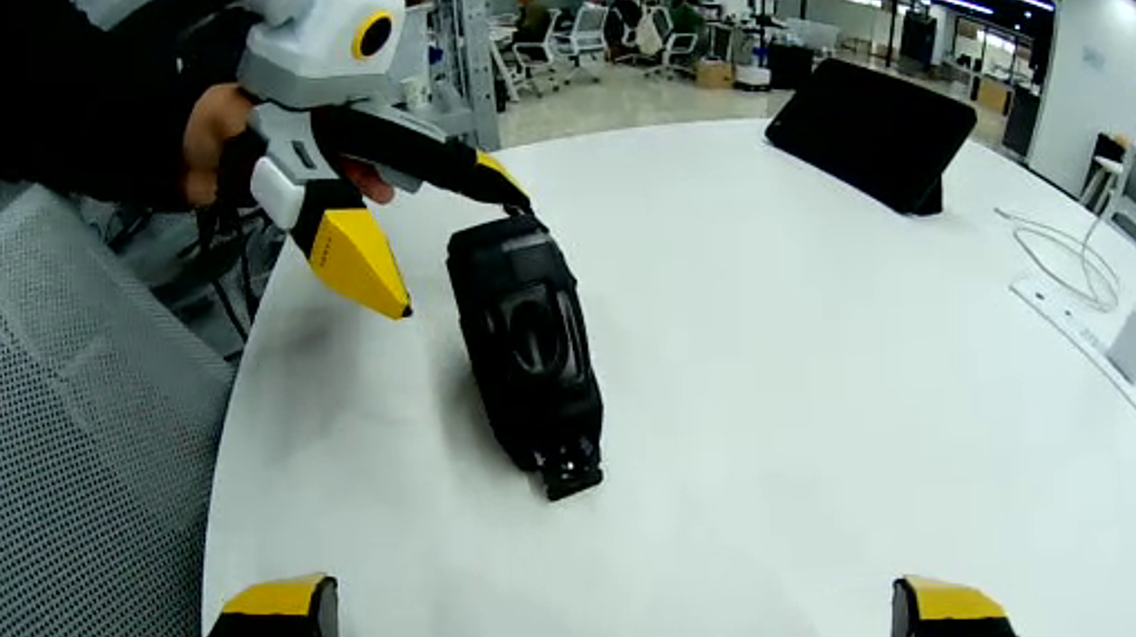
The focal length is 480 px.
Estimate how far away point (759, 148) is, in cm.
49.4
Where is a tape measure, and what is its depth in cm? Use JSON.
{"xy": [526, 343], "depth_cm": 16.2}
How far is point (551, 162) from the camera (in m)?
0.471
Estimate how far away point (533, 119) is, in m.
3.286
